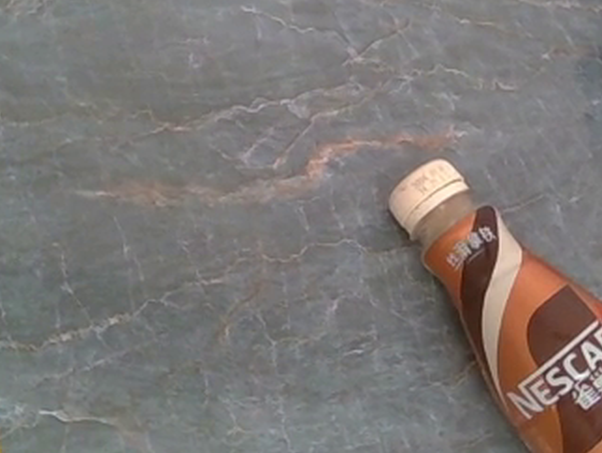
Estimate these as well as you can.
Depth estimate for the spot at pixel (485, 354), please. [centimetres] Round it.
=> ~28cm.
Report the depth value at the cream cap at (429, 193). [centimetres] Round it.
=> ~29cm.
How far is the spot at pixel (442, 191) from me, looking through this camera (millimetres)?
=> ~294mm.
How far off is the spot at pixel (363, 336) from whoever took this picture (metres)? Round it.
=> ~0.29m.
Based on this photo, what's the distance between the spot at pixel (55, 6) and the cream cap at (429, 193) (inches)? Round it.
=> ~7in.
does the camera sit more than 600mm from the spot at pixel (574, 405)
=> No.
